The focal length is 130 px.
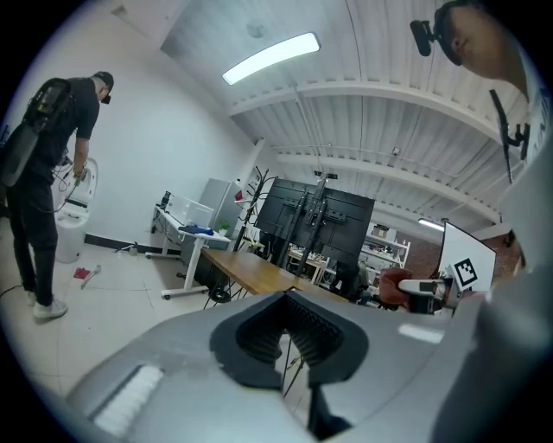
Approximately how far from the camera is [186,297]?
1.164m

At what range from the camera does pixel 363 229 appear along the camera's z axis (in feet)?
3.620

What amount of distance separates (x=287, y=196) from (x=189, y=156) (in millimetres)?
1657

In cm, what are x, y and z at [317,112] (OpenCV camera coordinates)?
(56.3, -168.9, 156.2)

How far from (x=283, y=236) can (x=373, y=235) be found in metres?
2.757

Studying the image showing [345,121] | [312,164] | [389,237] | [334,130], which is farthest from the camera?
[389,237]

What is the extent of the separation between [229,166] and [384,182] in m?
3.265

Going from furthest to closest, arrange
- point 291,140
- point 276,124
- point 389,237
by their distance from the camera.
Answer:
point 389,237
point 291,140
point 276,124

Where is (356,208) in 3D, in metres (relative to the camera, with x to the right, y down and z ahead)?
(0.747, -0.163, 1.167)

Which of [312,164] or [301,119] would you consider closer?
[301,119]

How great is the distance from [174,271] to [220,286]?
28.26 inches

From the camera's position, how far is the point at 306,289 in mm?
845

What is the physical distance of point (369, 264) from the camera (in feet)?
10.561

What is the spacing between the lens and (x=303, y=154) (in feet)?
9.027

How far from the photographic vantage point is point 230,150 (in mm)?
2223

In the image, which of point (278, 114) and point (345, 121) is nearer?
point (345, 121)

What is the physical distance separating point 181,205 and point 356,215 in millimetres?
1791

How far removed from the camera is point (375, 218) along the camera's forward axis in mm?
3182

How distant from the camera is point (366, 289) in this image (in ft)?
6.740

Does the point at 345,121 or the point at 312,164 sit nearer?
the point at 345,121

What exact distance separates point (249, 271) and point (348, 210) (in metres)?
1.048

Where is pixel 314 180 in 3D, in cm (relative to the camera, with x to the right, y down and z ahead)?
(98.7, -127.3, 350.3)

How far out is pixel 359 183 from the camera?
2.832 metres
